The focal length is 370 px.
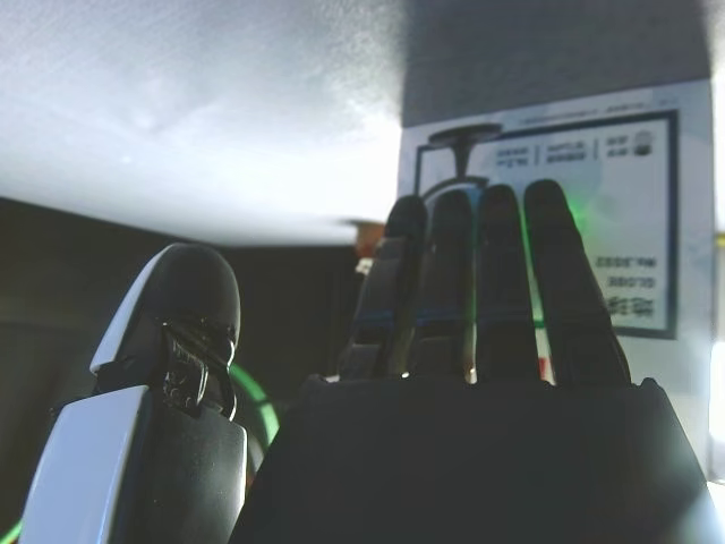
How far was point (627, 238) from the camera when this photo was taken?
6.08 inches

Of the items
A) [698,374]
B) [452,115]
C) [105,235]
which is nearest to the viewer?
[698,374]

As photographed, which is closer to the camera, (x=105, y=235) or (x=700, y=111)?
(x=700, y=111)

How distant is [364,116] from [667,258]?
17.0 centimetres

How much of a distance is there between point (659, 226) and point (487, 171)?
0.079m

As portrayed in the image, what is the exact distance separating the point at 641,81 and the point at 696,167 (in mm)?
43

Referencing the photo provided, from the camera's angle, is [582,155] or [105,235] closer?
[582,155]

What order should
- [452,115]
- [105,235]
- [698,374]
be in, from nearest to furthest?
1. [698,374]
2. [452,115]
3. [105,235]

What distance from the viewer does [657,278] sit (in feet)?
0.484

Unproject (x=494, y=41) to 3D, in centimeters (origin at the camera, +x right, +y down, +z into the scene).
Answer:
(4.4, -9.7, 14.7)

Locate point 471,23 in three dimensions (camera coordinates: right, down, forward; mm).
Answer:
(34, -99, 140)

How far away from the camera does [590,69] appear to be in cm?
15.4

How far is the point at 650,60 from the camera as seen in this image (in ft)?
0.470

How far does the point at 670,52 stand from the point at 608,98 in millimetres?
29

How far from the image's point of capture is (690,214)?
14.5 cm

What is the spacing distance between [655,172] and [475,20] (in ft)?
0.315

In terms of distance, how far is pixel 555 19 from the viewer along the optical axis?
0.133m

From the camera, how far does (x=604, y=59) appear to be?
14.7cm

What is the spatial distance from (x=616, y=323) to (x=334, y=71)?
6.83 inches

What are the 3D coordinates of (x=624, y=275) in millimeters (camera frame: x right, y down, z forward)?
(101, -3, 153)

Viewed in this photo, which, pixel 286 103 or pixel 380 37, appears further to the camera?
pixel 286 103

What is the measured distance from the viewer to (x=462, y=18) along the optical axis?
13.8cm

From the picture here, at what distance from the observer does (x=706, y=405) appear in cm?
13.4
